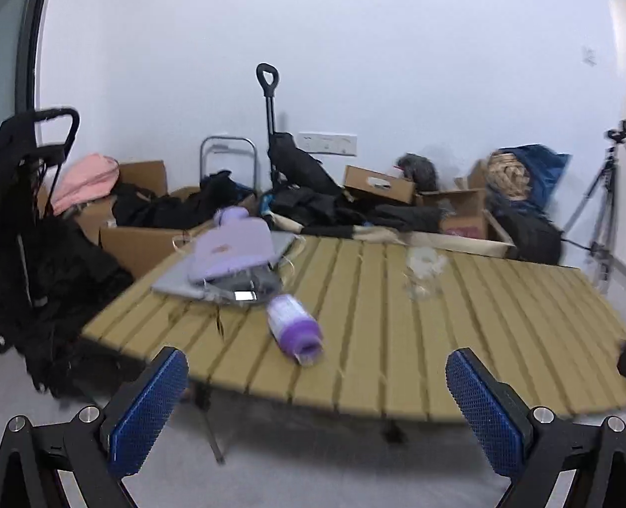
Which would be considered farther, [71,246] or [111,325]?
[71,246]

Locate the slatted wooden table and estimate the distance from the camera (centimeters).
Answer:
[492,322], 48.9 centimeters

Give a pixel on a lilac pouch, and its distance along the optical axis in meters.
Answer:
(233,244), 0.628 meters

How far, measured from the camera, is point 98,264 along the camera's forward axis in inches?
30.80

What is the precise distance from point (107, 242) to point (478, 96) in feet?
5.04

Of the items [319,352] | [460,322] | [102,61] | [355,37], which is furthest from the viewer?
[102,61]

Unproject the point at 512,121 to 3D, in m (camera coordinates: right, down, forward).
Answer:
(0.851, -0.573, 1.018)

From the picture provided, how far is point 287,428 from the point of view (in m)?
0.78

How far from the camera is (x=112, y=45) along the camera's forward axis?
1.14m

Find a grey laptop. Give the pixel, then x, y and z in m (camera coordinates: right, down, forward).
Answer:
(197, 281), at (-0.216, 0.051, 0.545)

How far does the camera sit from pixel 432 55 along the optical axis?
99.1 centimetres

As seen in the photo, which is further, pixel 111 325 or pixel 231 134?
pixel 231 134

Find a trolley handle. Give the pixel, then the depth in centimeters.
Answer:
(268, 93), 95.6 centimeters

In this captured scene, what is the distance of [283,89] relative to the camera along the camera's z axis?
45.98 inches

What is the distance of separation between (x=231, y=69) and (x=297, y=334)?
4.100 feet

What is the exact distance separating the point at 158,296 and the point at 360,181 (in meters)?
0.65

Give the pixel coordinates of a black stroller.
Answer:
(34, 241)

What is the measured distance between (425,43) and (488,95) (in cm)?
34.2

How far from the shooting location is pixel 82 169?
1169 millimetres

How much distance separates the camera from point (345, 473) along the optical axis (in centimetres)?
64.7

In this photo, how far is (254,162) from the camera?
1318 millimetres

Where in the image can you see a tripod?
(603,203)

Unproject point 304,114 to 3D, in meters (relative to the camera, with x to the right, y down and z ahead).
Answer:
(-0.036, -0.589, 1.201)
